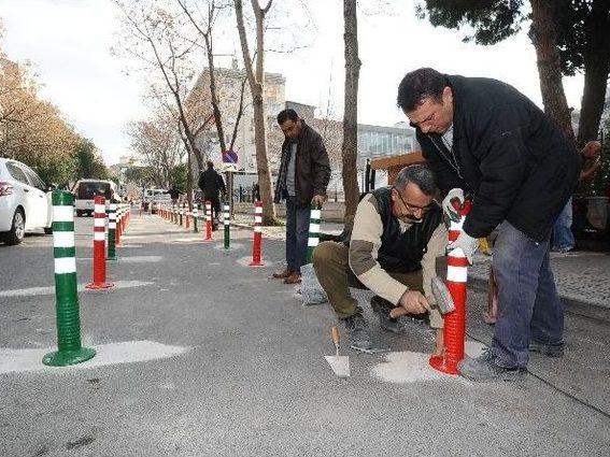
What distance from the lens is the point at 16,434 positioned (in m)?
2.22

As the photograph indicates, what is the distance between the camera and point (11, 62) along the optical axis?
30.2m

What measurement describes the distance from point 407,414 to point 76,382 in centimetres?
184

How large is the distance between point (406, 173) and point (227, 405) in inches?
66.6

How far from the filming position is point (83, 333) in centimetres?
386

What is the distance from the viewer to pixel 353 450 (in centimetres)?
210

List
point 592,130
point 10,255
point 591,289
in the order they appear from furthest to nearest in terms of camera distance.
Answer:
point 592,130
point 10,255
point 591,289

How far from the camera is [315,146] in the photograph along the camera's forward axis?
624 centimetres

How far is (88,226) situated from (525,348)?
1728 cm

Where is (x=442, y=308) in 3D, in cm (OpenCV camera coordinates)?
(77, 44, 273)

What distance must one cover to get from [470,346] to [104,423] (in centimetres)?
253

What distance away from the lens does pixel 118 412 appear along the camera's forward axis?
2.46 m

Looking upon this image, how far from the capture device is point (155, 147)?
5857cm

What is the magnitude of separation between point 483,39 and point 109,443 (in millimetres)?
15870

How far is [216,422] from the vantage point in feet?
7.72

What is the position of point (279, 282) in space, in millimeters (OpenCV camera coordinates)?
(-326, 683, 6285)

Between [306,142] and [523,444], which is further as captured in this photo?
[306,142]

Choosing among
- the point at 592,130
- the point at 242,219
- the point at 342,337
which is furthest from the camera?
the point at 242,219

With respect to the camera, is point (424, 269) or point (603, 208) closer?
point (424, 269)

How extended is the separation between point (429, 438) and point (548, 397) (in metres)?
0.90

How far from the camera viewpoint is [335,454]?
6.79ft

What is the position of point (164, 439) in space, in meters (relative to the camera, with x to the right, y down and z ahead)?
(-0.62, 0.93, 2.19)

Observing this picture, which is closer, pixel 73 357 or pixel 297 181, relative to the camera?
pixel 73 357
